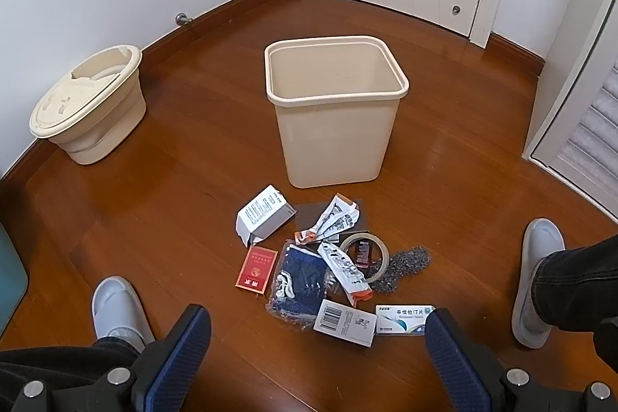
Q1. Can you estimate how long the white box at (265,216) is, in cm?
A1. Around 13.5 cm long.

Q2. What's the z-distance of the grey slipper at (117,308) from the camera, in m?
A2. It's 0.559 m away.

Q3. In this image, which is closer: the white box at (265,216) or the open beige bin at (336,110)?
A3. That would be the open beige bin.

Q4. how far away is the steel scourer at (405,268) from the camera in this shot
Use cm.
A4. The depth is 66.9 cm.

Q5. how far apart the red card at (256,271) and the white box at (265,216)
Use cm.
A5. Around 12.1 cm, point to point.

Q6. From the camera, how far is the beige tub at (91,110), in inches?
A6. Roughly 25.3 in.

